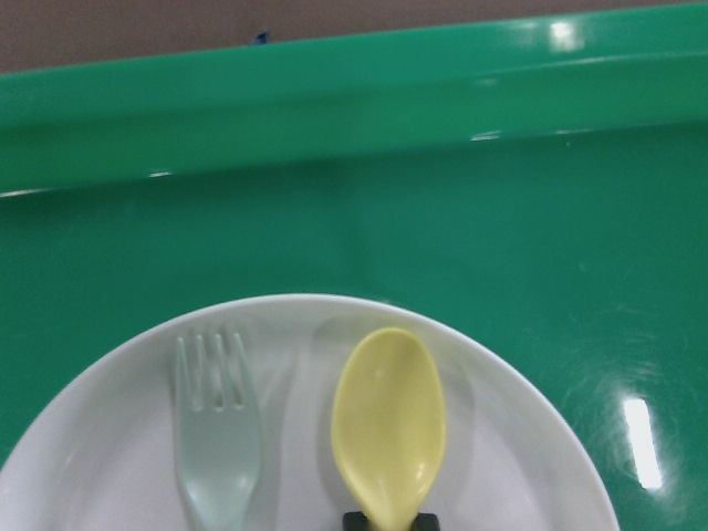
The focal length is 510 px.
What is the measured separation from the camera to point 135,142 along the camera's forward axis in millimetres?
142

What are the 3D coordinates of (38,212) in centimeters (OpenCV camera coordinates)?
(-9.8, -1.7, 15.9)

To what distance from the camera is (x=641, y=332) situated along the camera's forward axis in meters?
0.17

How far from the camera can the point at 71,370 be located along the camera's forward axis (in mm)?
159

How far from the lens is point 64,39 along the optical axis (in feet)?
0.53

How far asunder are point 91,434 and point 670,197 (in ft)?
0.64

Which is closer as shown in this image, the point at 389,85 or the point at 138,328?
the point at 389,85

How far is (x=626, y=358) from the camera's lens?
0.540 ft

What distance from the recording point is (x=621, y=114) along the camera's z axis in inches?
6.27

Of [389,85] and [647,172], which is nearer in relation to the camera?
[389,85]

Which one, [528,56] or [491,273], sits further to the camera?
[491,273]

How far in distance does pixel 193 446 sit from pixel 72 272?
0.07m

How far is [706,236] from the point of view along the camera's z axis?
165 mm

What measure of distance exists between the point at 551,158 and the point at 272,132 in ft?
0.29

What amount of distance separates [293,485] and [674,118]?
0.546ft

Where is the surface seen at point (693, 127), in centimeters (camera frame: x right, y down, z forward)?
(10.9, -4.5, 16.5)

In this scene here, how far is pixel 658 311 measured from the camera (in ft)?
0.54

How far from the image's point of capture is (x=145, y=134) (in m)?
0.14

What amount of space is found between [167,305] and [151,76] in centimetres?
6.8

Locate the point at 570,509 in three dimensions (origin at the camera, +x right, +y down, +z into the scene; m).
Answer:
(0.063, 0.071, 0.150)

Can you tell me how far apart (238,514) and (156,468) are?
2.9cm
